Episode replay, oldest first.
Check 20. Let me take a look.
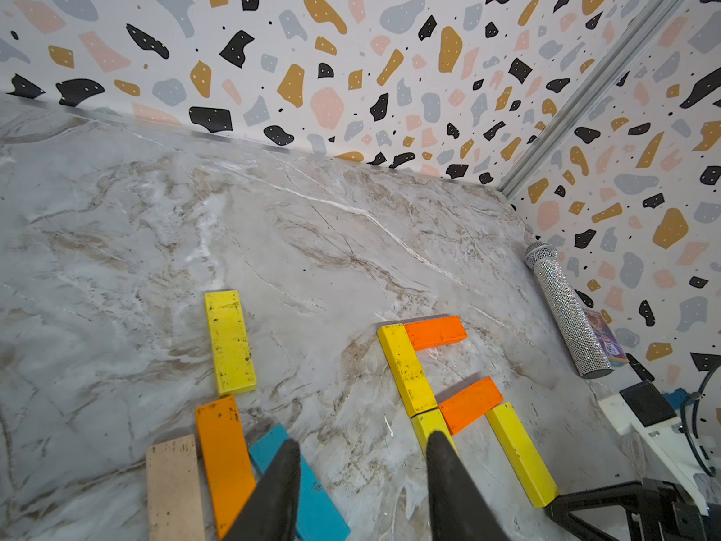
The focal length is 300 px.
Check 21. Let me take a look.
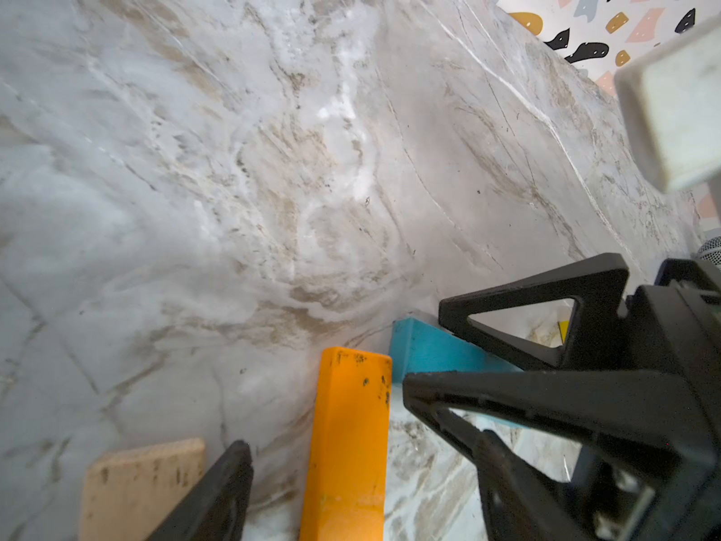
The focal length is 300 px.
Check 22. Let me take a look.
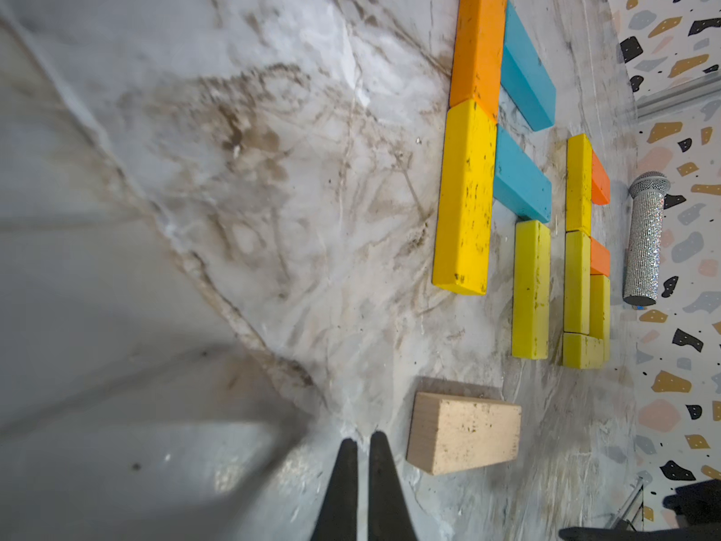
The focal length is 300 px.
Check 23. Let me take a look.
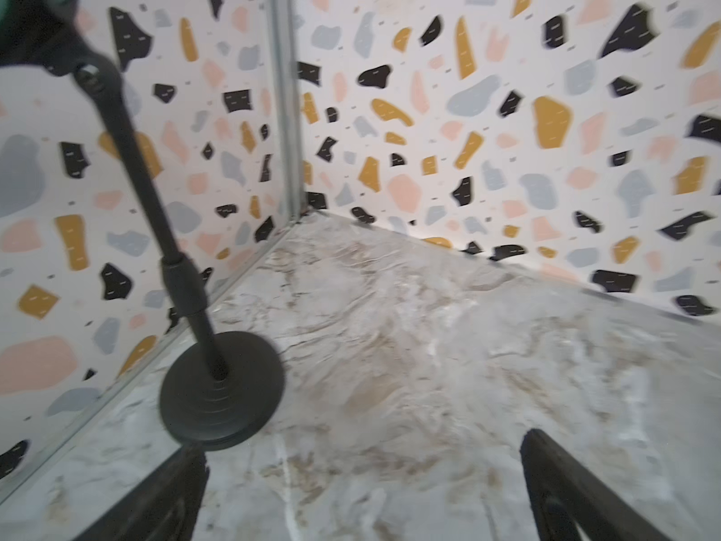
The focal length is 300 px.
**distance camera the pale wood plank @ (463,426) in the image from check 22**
5.6 in, roughly.

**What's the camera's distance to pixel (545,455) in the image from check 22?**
Close to 9.9 in.

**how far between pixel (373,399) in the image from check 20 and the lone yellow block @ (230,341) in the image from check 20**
Approximately 5.7 in.

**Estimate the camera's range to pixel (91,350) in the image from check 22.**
About 2.6 in.

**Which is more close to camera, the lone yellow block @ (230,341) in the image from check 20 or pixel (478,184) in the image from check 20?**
That's the lone yellow block @ (230,341) in the image from check 20.

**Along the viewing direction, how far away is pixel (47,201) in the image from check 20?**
I'd estimate 11.0 in.

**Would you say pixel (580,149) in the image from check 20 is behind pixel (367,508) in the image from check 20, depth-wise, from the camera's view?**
yep

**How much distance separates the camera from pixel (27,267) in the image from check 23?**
9.8 in from the camera.

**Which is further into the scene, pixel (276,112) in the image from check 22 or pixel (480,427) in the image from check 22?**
Looks like pixel (480,427) in the image from check 22.

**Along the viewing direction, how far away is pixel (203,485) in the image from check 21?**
2.9 in, roughly.

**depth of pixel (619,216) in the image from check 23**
16.3 in.

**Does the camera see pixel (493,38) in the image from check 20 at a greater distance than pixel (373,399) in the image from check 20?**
yep

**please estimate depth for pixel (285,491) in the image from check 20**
Maybe 2.9 in.

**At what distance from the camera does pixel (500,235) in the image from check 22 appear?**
About 8.2 in from the camera.

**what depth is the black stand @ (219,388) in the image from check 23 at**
I'd say 10.8 in.

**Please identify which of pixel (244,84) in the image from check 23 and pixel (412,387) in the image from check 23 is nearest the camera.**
It's pixel (412,387) in the image from check 23.

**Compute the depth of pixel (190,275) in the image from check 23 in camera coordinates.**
8.1 in from the camera.

